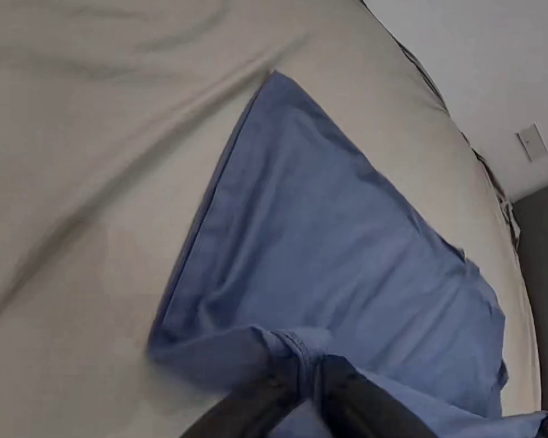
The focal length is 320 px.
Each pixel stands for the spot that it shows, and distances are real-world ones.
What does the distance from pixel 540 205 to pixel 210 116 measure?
4.886ft

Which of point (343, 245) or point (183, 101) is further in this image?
point (343, 245)

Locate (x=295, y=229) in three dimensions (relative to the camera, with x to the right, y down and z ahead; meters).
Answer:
(0.019, 0.009, 0.277)

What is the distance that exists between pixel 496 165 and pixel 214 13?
1.365 m

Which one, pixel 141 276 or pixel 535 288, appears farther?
pixel 535 288

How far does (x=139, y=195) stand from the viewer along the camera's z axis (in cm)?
20.0

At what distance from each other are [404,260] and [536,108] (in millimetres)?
1152

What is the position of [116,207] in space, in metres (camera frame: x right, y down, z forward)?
(-0.101, -0.008, 0.187)

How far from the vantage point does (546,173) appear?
3.560 feet

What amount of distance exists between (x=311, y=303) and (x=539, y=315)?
1120 millimetres

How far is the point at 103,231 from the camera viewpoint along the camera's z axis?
0.176 m

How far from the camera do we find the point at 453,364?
1.140 ft

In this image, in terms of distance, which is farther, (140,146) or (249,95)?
(249,95)

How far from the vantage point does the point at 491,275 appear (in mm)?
654

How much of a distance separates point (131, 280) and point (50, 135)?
0.358 ft

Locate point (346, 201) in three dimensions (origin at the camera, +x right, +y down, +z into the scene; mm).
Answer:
(80, -20, 341)

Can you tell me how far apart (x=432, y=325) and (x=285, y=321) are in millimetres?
239

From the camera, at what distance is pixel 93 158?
186 millimetres

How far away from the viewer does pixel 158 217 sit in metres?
0.203

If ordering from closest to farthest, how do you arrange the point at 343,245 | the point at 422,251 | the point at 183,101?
the point at 183,101, the point at 343,245, the point at 422,251

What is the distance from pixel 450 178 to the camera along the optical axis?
68.8 cm

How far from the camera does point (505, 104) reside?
974 millimetres

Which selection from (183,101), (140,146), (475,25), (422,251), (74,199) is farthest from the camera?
(475,25)
